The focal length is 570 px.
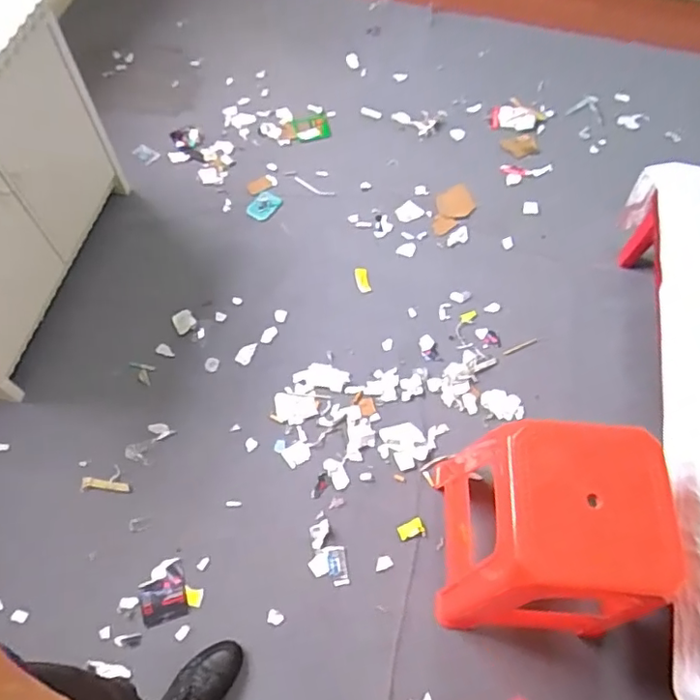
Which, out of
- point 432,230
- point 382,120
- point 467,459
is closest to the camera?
point 467,459

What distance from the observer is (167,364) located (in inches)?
60.25

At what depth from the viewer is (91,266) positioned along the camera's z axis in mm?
1647

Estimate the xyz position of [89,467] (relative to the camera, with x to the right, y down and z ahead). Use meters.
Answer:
(-0.646, 0.291, 1.402)

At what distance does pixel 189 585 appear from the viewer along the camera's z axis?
1.29 meters

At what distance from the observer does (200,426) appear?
1.45m

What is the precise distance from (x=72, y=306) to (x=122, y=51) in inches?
41.92

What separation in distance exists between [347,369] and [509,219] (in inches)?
27.21

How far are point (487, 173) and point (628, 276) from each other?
1.782ft

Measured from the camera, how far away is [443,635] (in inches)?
48.22

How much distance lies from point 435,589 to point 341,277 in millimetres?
872

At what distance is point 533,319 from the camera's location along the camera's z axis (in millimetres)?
1553

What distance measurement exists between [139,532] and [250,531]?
265 millimetres

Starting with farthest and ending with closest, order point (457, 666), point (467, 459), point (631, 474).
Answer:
point (467, 459), point (457, 666), point (631, 474)

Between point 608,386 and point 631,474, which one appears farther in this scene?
point 608,386

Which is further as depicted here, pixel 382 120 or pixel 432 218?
pixel 382 120

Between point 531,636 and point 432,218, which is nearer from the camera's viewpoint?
point 531,636

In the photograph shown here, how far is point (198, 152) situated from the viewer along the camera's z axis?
188.0cm

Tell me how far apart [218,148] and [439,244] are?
0.80m

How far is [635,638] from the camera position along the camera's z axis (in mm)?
1191

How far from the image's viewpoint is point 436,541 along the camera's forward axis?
131.6cm

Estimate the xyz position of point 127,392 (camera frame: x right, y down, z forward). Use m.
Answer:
(-0.592, 0.112, 1.502)

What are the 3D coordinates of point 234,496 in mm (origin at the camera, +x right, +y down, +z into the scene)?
(-281, 357, 1377)
